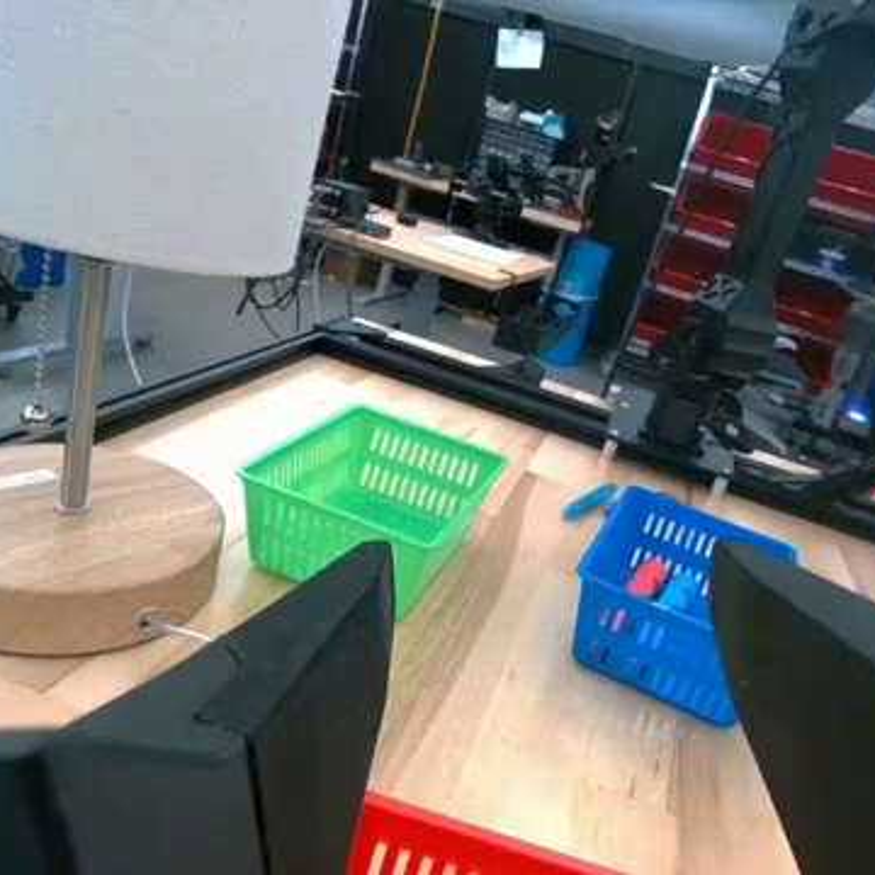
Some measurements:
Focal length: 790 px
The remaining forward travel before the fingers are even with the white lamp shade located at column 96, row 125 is 18.5 centimetres.
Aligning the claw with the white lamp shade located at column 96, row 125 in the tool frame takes 14.2 centimetres to the left and 6.7 centimetres up.
